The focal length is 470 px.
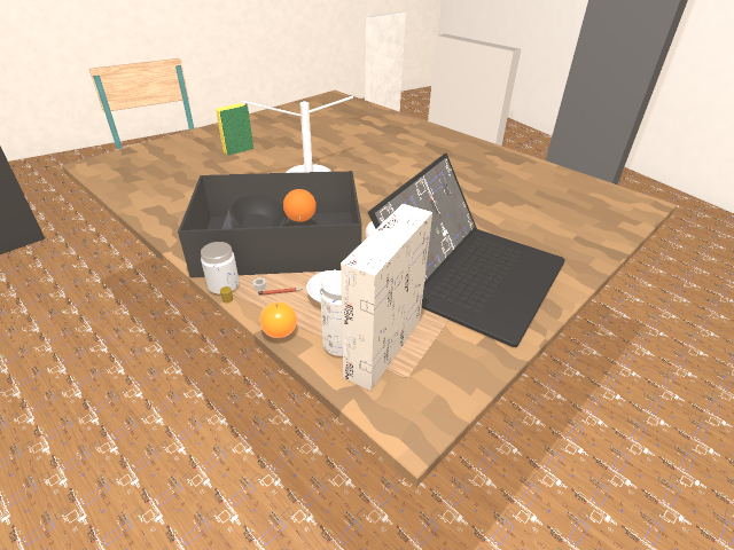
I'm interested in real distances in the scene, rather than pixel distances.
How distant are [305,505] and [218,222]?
2.981 ft

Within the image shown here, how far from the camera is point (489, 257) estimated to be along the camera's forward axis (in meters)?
1.099

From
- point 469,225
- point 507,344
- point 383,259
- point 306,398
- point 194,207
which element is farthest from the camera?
point 306,398

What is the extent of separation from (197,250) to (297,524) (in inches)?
36.21

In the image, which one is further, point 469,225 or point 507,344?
point 469,225

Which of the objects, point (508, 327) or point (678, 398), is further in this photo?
point (678, 398)

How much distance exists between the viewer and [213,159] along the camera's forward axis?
1523 millimetres

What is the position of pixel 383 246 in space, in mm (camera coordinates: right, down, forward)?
(25, -42, 702)

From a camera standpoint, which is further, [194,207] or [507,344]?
[194,207]

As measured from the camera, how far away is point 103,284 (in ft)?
7.505

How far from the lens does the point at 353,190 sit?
111.8 cm

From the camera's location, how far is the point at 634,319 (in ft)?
7.085

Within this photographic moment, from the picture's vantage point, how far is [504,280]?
40.63 inches

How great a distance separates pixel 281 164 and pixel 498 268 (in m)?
0.798

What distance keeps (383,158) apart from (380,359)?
3.041 feet

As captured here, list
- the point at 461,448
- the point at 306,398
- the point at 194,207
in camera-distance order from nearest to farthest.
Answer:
the point at 194,207 → the point at 461,448 → the point at 306,398

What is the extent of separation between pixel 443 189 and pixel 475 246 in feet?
0.519

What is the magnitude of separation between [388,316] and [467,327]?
239 mm

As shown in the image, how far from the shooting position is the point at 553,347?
200.9cm

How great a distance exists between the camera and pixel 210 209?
1222 millimetres

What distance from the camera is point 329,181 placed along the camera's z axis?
1.208 metres

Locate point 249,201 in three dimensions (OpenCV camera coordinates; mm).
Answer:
(-292, -184, 1166)

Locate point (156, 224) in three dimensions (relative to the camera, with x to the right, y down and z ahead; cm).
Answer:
(-54.3, -13.2, 121.3)
